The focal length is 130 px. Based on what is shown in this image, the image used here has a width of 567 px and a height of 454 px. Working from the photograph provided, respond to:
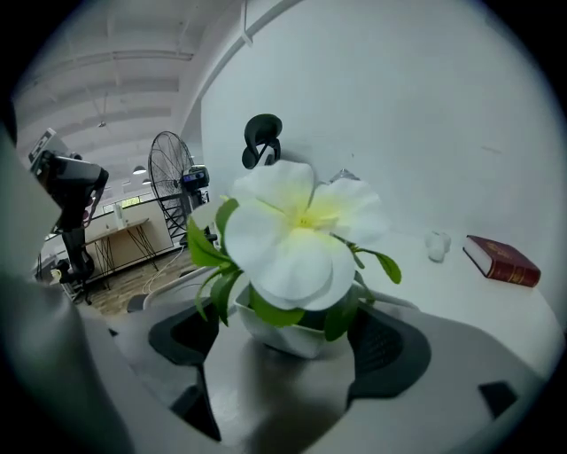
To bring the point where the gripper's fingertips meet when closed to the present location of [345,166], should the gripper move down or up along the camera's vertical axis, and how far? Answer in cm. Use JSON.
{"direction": "up", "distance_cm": 27.2}

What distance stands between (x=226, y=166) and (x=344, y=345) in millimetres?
1212

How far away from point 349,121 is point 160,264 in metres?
2.51

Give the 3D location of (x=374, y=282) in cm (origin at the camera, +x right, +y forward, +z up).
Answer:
(14.9, 18.6, -8.8)

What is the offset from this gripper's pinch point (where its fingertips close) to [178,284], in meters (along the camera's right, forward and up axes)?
(-0.165, 0.070, -0.038)

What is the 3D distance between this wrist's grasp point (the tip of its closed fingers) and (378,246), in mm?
307

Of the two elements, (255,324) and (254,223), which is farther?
(255,324)

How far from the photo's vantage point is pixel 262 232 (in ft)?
0.20

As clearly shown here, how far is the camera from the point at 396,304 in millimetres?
118

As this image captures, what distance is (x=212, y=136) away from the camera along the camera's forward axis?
1.05 m

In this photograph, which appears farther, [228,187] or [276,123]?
[228,187]

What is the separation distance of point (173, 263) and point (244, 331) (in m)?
2.13

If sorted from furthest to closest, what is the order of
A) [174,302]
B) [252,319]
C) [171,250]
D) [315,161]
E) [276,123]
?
1. [171,250]
2. [315,161]
3. [276,123]
4. [174,302]
5. [252,319]

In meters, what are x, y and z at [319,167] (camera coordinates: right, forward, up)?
(0.141, 0.489, 0.243)

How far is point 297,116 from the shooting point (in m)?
0.47

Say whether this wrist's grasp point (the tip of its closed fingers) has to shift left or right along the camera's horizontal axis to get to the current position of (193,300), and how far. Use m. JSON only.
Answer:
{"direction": "left", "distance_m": 0.119}

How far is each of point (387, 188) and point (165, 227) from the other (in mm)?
2776

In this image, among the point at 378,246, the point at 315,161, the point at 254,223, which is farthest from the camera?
the point at 315,161

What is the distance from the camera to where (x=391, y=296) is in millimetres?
131

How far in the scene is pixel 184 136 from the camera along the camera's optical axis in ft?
5.88

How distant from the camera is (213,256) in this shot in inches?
2.97

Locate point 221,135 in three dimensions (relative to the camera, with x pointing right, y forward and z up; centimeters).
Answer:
(-52.9, 93.4, 79.1)

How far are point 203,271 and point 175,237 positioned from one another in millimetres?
2599

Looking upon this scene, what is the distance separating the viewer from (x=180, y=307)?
139mm

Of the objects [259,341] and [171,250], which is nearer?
[259,341]

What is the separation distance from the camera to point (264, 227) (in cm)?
6.2

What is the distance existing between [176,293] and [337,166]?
559 mm
